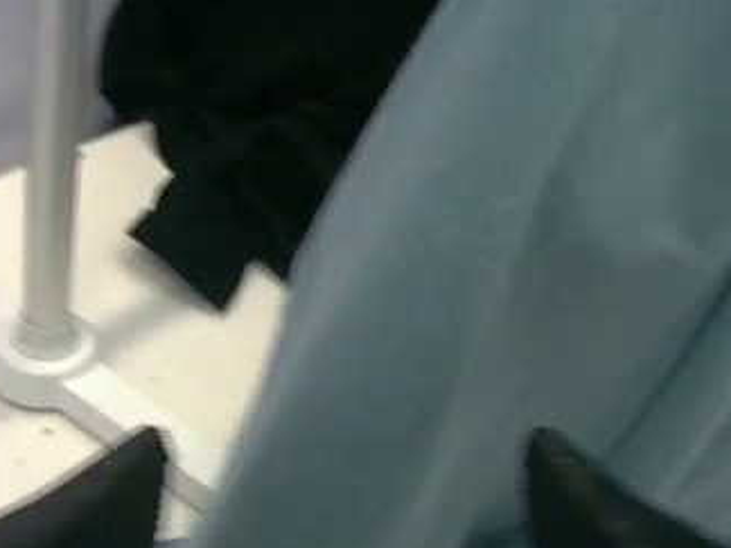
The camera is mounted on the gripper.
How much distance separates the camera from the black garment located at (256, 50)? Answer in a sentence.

The range from the camera to the black garment located at (256, 50) is 71.7 cm.

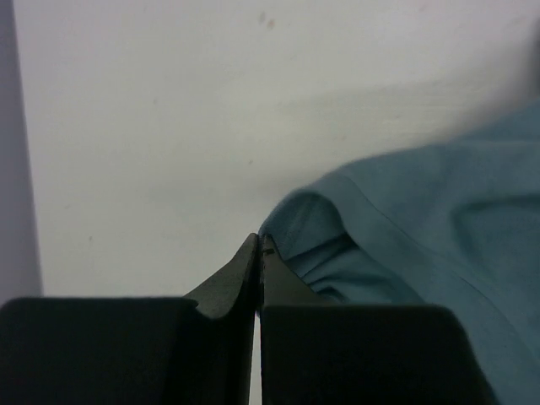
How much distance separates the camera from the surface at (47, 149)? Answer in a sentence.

The range from the camera to the surface at (47, 149) is 39.5 cm.

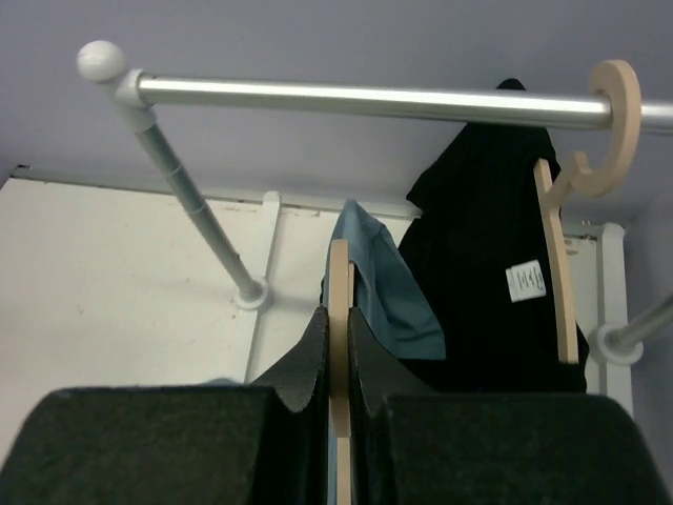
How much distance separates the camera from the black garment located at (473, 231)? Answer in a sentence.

The range from the camera to the black garment located at (473, 231) is 51.4 cm.

